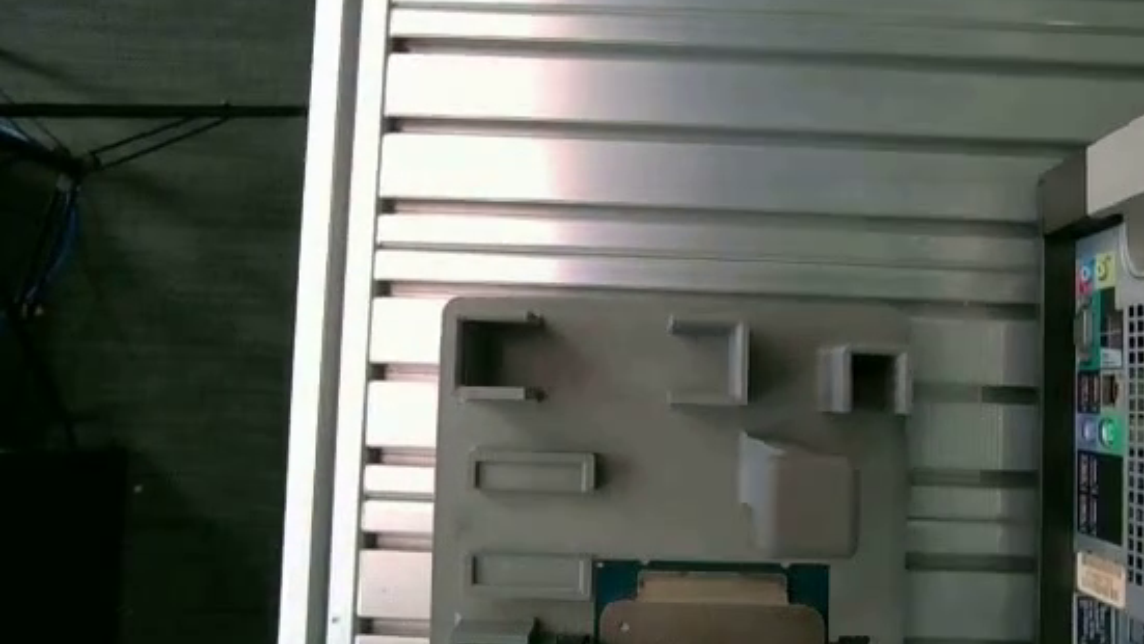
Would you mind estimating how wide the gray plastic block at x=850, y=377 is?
4.0cm

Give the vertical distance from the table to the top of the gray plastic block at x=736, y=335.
It reaches 4.5cm.

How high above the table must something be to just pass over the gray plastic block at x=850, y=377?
It reaches 4.6cm.

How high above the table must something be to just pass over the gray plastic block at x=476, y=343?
It reaches 4.6cm.

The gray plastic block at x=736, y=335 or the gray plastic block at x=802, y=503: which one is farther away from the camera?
The gray plastic block at x=736, y=335 is further.

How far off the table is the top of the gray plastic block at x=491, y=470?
It reaches 2.0cm.

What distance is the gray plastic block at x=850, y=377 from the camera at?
About 34.4cm.

